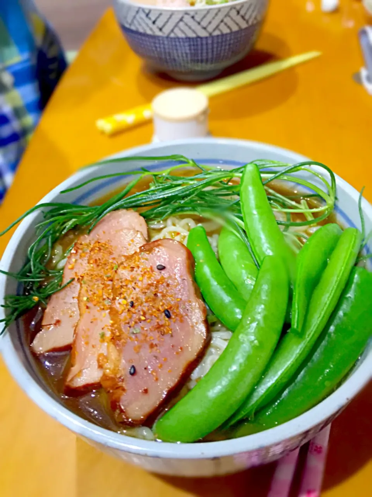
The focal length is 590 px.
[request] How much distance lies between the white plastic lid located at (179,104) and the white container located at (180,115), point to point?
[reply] 0.015 m
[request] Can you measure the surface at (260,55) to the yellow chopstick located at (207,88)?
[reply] 0.079 m
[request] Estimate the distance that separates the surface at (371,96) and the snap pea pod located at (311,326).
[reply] 0.263 m
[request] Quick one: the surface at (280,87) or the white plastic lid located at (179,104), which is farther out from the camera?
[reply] The surface at (280,87)
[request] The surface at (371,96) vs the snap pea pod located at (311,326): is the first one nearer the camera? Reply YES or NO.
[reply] NO
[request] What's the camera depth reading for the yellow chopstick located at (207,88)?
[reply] 0.436 m
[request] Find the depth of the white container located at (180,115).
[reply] 0.359 m
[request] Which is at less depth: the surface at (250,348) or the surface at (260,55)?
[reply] The surface at (250,348)
